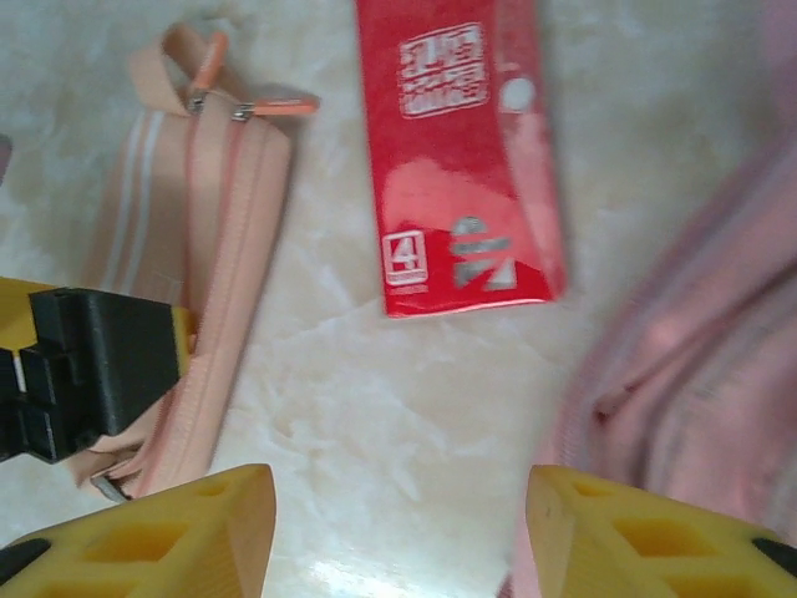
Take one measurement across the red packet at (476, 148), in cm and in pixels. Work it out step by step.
True size ≈ 7.5 cm
Opposite edges: (371, 159), (548, 141)
Size in pixels = √((548 - 371)² + (159 - 141)²) = 178 px
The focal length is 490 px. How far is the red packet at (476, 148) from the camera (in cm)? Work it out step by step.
Distance from the camera = focal length × true size / size in pixels = 490 × 7.5 / 178 = 20.6 cm
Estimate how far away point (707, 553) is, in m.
0.063
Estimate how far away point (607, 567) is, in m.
0.062
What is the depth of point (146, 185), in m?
0.275
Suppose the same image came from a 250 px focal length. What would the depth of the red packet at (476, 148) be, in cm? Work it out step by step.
Distance from the camera = focal length × true size / size in pixels = 250 × 7.5 / 178 = 10.5 cm
